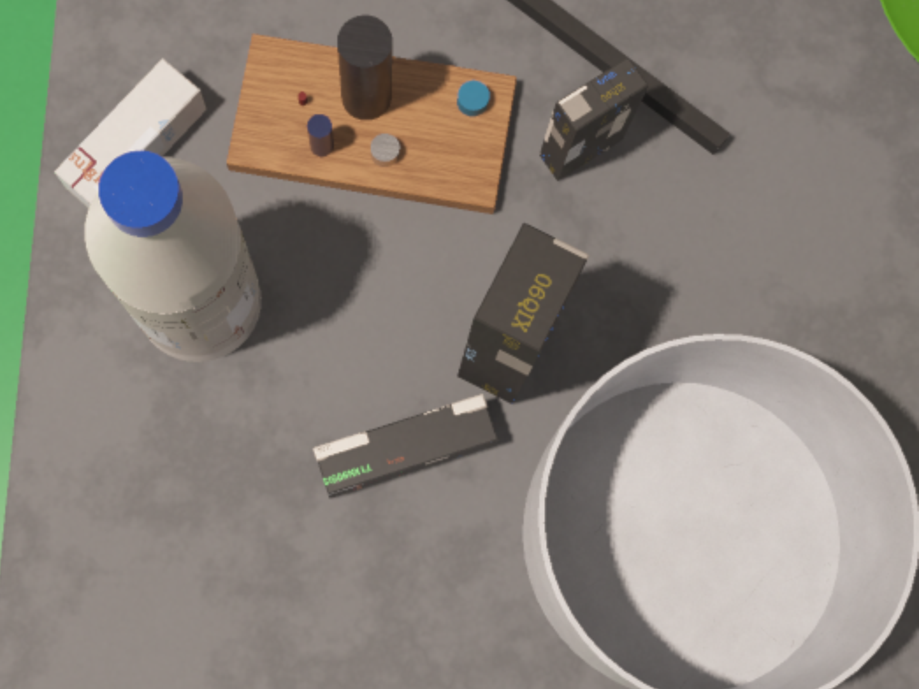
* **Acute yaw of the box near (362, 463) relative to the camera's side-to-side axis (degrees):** 18°
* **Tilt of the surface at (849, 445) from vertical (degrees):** 1°
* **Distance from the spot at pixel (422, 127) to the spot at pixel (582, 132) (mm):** 92 mm
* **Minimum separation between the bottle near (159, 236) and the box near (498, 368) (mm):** 102 mm
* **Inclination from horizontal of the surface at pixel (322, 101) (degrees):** 0°
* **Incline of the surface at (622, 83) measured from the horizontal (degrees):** 0°
